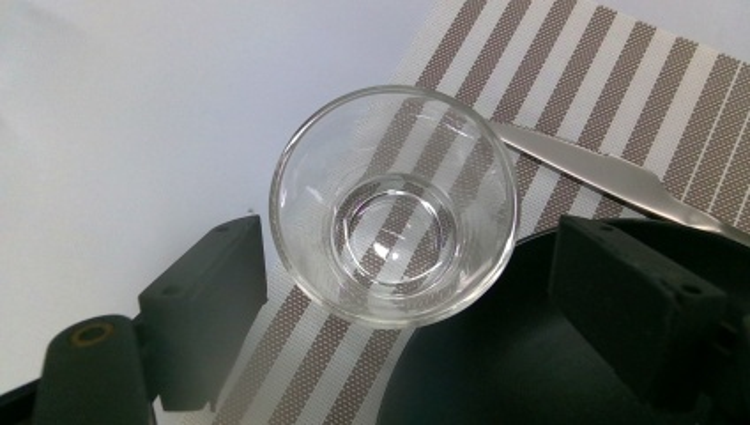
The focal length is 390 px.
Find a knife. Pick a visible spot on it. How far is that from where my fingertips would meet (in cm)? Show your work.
Where the fingertips would meet: pixel (404, 234), depth ~ 11.2 cm
Knife: pixel (611, 174), depth ~ 19.4 cm
Ahead = object depth - fingertip depth = 19.4 - 11.2 = 8.2 cm
Right of the fingertips ~ 11.1 cm
Down from the fingertips ~ -2.6 cm
Straight-line distance = sqrt(ahead**2 + right**2 + down**2) = sqrt(8.2**2 + 11.1**2 + (-2.6)**2) = 14.0 cm
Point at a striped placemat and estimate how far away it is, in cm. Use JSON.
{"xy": [566, 98], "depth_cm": 20.7}
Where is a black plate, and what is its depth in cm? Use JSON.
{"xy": [494, 372], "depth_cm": 17.6}
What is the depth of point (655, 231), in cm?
16.5
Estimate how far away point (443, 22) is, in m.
0.22
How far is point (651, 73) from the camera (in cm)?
20.7
